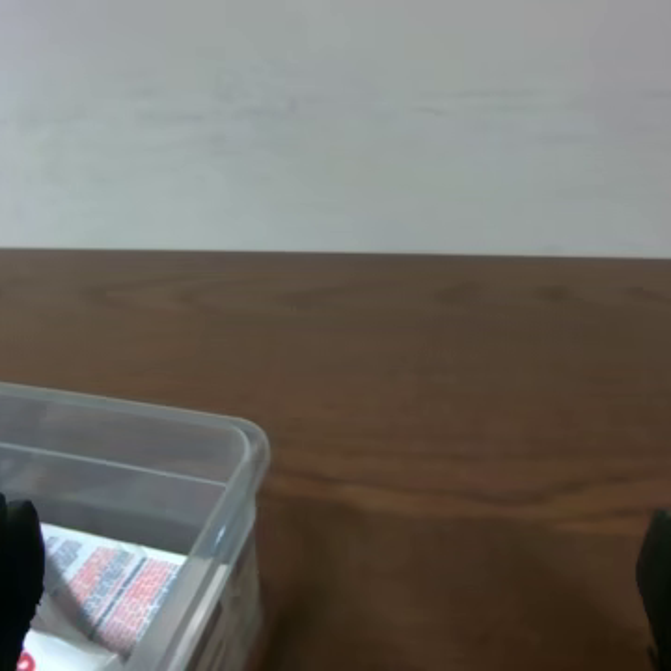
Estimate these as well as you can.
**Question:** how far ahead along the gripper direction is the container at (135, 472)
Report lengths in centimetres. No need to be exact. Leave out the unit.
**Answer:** 14

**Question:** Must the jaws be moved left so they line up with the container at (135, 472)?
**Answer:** Yes.

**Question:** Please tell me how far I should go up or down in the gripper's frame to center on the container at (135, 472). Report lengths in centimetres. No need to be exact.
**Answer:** down: 9

